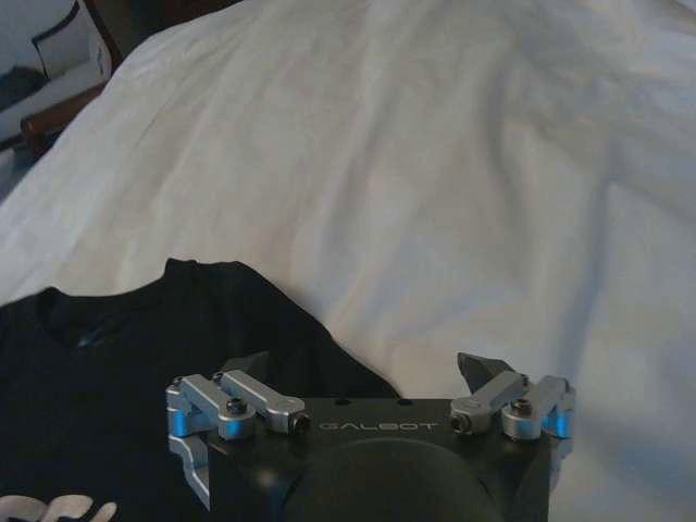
Prompt: Find the distance between the spot at (474, 425) and the camera. In metres, please. Number only.
Response: 0.126

Prompt: Give the depth of the spot at (405, 159) relative to the camera. In metres, please. Number only.
Response: 0.382

Prompt: What is the depth separation between the spot at (311, 275) and the spot at (207, 213), the farther of the two, in metres? Number only.
Response: 0.122

Prompt: does the spot at (572, 260) sit closer to the lens than the spot at (440, 429) does
Response: no

Prompt: From the spot at (207, 213), how far is the spot at (440, 429), in metres? Number only.
Response: 0.396

